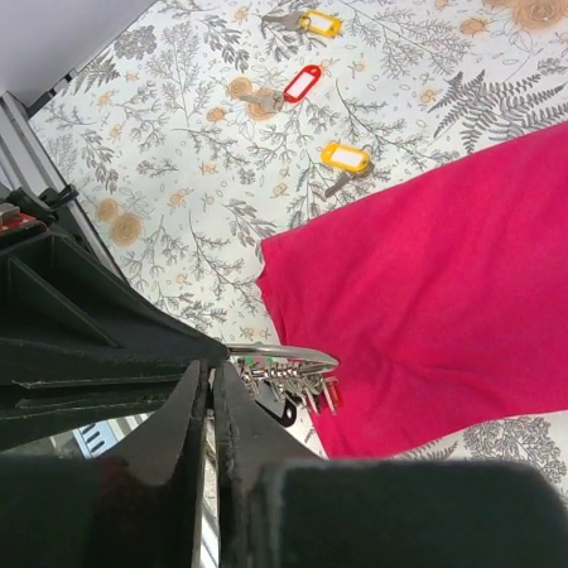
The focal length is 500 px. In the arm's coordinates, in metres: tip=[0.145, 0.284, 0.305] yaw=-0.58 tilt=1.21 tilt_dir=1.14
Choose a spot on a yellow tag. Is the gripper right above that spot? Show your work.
Yellow tag: at (341, 157)
Going straight down, the gripper lands at: (347, 430)
Offset right in the image: about 0.014 m
Offset up in the image: about 0.256 m
Image right, in the arm's axes = (cos(yaw), sin(yaw)) = (cos(-0.58), sin(-0.58)) = (0.836, -0.548)
Image up, in the arm's axes = (-sin(yaw), cos(yaw)) = (0.548, 0.836)
Move = offset right * image right + offset up * image up = 0.014 * (0.836, -0.548) + 0.256 * (0.548, 0.836) = (0.152, 0.206) m
Goal = tip + move = (0.145, 0.284) + (0.152, 0.206) = (0.297, 0.490) m
Distance to move = sqrt(0.152^2 + 0.206^2) = 0.256 m
Lined up (within 0.02 m)? 0.256 >= 0.02, so no
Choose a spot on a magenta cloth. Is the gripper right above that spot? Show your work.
Magenta cloth: at (456, 289)
Going straight down, the gripper lands at: (347, 430)
Offset right in the image: about 0.094 m
Offset up in the image: about 0.106 m
Image right, in the arm's axes = (cos(yaw), sin(yaw)) = (cos(-0.58), sin(-0.58)) = (0.836, -0.548)
Image up, in the arm's axes = (-sin(yaw), cos(yaw)) = (0.548, 0.836)
Move = offset right * image right + offset up * image up = 0.094 * (0.836, -0.548) + 0.106 * (0.548, 0.836) = (0.137, 0.037) m
Goal = tip + move = (0.145, 0.284) + (0.137, 0.037) = (0.282, 0.321) m
Distance to move = sqrt(0.137^2 + 0.037^2) = 0.142 m
Lined up (within 0.02 m)? 0.142 >= 0.02, so no
